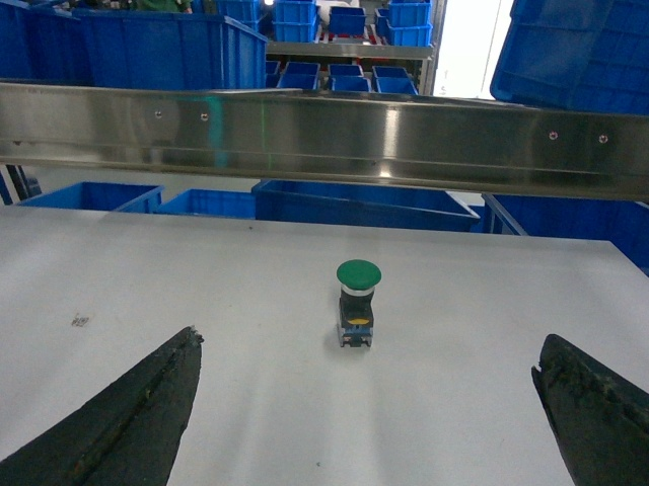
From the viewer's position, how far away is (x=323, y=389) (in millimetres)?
333

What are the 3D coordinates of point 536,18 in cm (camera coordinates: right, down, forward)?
(32.2, -36.4, 62.6)

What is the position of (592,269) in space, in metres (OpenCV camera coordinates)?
(0.331, 0.022, 0.508)

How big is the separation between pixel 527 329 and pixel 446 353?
99 mm

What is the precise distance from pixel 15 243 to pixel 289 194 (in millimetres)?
469

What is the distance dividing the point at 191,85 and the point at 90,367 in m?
0.792

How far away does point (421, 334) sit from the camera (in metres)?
0.391

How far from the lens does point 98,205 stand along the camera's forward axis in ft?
5.061

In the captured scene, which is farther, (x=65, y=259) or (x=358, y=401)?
(x=65, y=259)

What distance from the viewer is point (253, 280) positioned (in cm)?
45.7

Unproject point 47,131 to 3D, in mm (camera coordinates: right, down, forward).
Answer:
(-353, -152, 505)

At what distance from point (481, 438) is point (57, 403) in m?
0.325

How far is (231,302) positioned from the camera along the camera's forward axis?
1.392 feet

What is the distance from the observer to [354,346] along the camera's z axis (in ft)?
1.227

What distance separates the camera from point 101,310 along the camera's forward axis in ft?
1.339

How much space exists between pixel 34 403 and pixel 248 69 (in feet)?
3.234

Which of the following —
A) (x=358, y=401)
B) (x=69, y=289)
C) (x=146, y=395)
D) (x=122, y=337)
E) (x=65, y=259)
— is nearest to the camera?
(x=146, y=395)

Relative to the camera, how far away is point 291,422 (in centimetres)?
30.7

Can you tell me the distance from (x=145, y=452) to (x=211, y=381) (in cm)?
27.8

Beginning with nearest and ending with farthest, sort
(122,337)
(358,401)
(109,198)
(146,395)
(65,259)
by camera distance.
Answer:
(146,395) → (358,401) → (122,337) → (65,259) → (109,198)

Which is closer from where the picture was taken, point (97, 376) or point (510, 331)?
point (97, 376)

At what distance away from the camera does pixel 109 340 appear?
37.4 centimetres

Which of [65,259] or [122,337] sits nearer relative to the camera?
[122,337]
